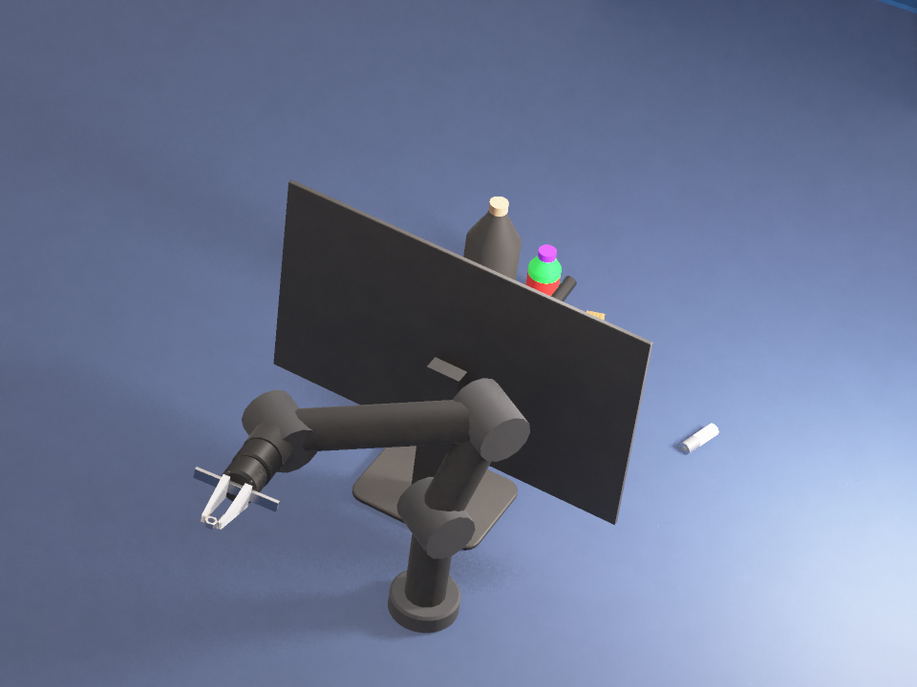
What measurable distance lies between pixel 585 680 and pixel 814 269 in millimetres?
1043

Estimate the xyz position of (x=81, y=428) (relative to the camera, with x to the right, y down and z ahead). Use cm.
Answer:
(-58.6, 13.3, 468.2)

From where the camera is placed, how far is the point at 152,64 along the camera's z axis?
5.361 meters

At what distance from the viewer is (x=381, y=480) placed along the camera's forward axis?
4653 mm

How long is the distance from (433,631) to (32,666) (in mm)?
587

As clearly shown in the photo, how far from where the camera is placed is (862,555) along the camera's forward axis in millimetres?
4654

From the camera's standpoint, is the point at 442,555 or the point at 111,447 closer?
the point at 442,555

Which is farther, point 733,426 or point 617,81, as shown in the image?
point 617,81

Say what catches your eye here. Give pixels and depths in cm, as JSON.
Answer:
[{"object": "battery", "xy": [698, 438], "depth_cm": 477.7}]

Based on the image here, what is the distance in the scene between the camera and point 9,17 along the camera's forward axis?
5.417 meters

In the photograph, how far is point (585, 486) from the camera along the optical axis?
4473mm

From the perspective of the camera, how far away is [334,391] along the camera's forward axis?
4.633 m

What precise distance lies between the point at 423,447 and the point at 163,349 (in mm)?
519

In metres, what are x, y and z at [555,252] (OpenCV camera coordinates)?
(0.158, -0.149, 4.919)

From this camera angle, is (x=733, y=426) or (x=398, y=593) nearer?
(x=398, y=593)

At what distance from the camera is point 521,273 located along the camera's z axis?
505.2 centimetres

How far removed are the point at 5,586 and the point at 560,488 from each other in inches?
32.83

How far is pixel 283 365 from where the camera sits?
4659mm
